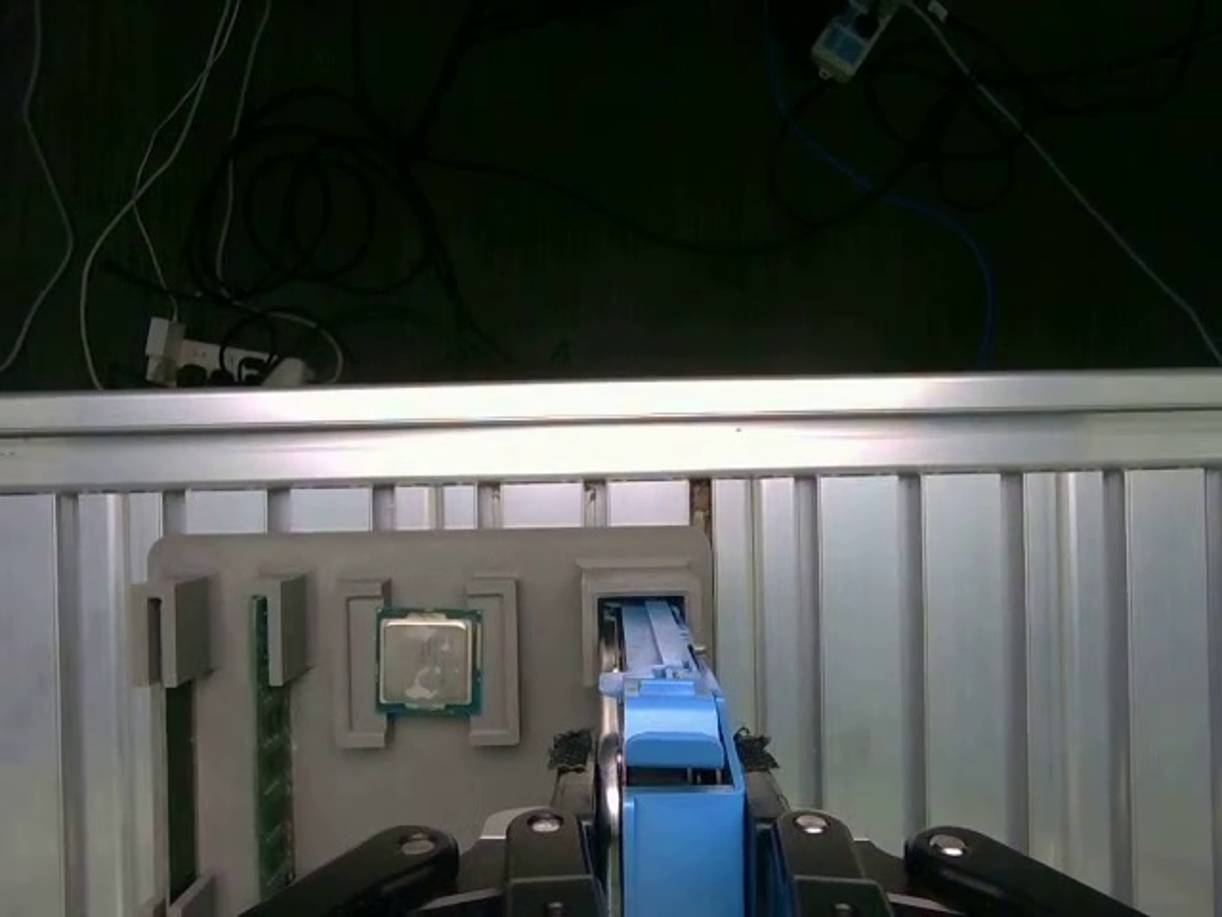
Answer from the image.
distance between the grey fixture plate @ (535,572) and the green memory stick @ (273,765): 111 mm.
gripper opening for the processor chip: 36 mm.
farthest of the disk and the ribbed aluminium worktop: The ribbed aluminium worktop.
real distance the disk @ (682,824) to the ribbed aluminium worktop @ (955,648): 198 mm.
